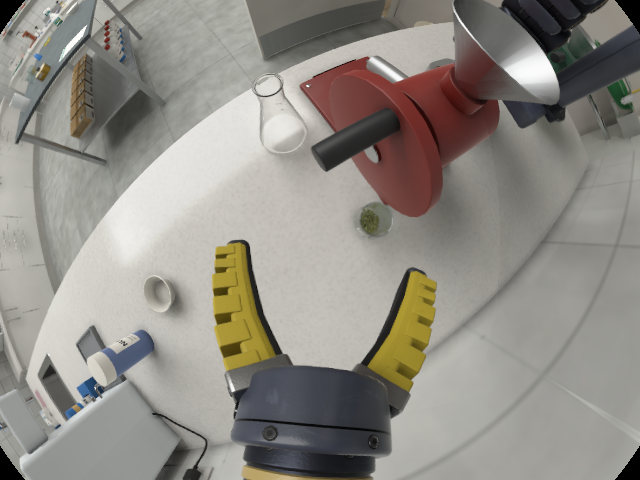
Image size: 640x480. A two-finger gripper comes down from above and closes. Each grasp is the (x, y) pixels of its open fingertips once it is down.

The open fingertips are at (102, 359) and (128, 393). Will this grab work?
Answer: No

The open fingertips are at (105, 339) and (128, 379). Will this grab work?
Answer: No

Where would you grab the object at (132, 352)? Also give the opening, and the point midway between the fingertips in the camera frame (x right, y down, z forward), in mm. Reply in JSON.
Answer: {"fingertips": [[96, 346], [119, 383]], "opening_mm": 79, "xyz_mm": [-385, 227, 241]}

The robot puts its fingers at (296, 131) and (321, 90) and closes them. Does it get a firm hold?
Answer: No

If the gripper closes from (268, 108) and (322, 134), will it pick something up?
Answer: No

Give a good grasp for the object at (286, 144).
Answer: [[252, 112], [296, 97]]

